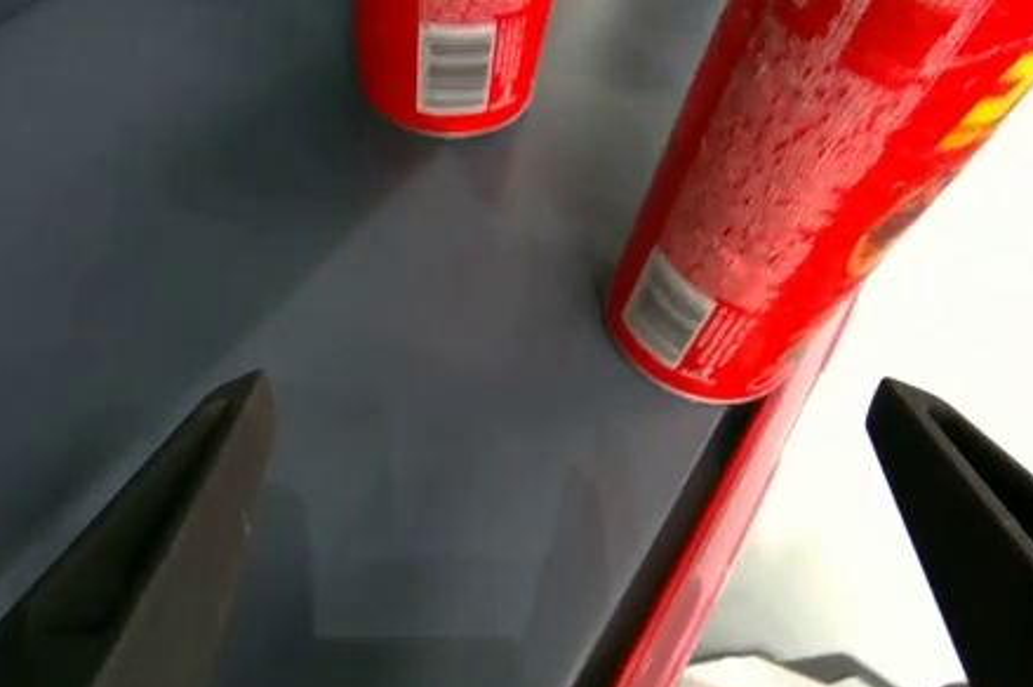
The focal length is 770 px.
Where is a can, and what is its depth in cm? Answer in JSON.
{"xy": [852, 92], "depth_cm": 15.2}
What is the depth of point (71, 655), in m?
0.073
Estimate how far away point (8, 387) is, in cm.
21.5
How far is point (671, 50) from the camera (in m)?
0.318
